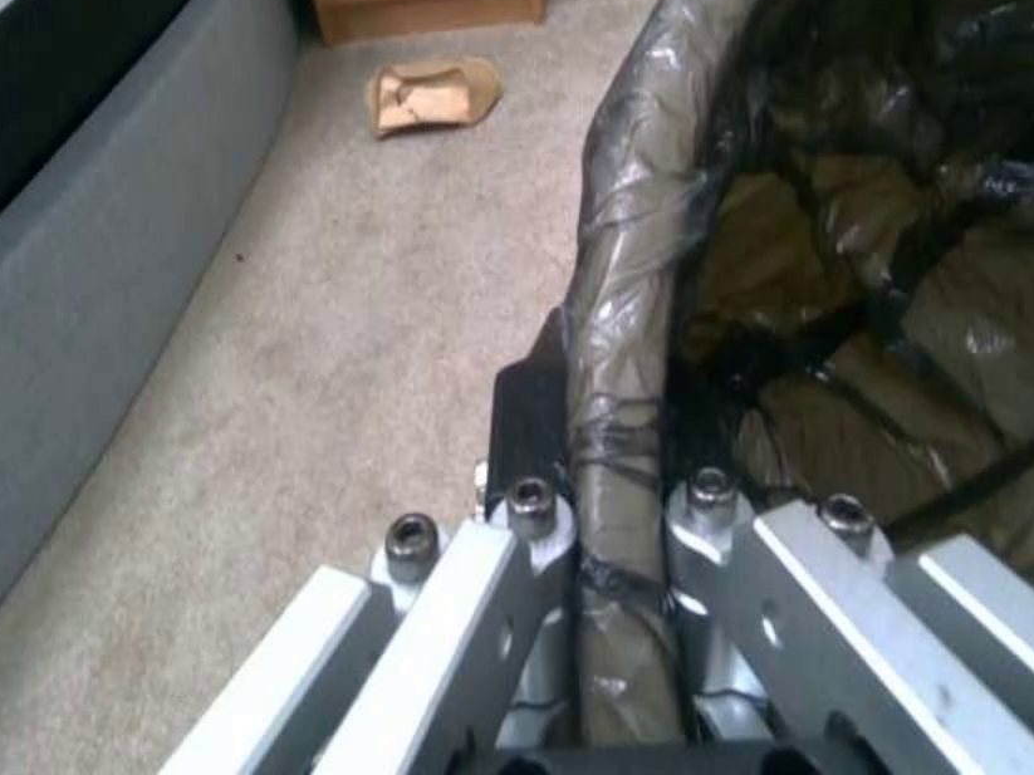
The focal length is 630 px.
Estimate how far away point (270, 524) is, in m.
0.577
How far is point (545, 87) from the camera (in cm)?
98.5
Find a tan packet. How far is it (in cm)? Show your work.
Location: (432, 98)
Edges: (368, 103), (500, 86)
Apparent size = √((500 - 368)² + (103 - 86)²) = 133 px
Physical size ≈ 20.1 cm
Distance from the camera = focal length · physical size / apparent size = 630 · 20.1 / 133 = 95.2 cm
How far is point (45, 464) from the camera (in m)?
0.594
